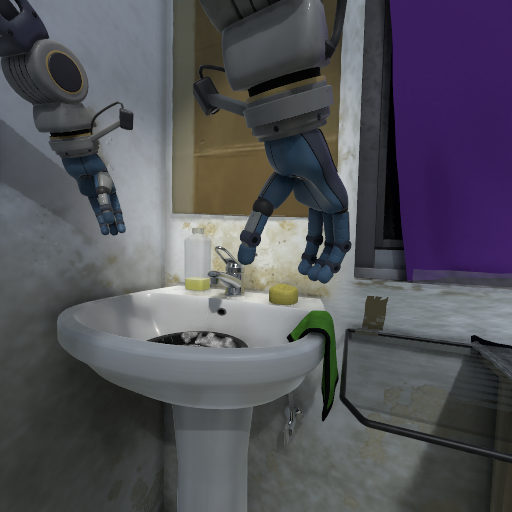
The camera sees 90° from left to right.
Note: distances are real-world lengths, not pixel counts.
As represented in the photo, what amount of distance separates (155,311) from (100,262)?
17.9 centimetres

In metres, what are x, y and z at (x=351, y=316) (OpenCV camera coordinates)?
(0.236, 0.149, 0.630)

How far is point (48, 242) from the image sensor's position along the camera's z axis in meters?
0.507

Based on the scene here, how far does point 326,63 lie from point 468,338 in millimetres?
633

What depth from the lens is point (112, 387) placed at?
659 millimetres

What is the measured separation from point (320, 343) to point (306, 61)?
33.4 cm

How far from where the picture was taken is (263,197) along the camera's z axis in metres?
0.221

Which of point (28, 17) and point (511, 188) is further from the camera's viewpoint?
point (511, 188)

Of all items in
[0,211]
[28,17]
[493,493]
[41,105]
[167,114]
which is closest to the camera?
[28,17]

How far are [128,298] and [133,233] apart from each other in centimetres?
18.2

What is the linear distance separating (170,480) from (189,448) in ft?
1.595

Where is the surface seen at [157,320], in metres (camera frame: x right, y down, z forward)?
(-0.256, 0.168, 0.663)

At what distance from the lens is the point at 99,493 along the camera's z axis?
0.635 metres

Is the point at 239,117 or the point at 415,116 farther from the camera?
the point at 239,117

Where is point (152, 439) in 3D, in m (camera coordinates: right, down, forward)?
(-0.326, 0.578, 0.803)

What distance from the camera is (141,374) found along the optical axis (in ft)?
1.061

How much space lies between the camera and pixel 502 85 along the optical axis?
1.692 feet

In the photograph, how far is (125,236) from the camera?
67.9 cm

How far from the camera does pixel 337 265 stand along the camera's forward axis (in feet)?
0.821

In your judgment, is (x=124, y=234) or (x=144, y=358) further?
(x=124, y=234)

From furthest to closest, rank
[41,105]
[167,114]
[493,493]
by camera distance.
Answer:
[167,114]
[493,493]
[41,105]

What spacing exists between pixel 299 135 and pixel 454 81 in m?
0.611

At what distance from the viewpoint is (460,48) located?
53.9 centimetres
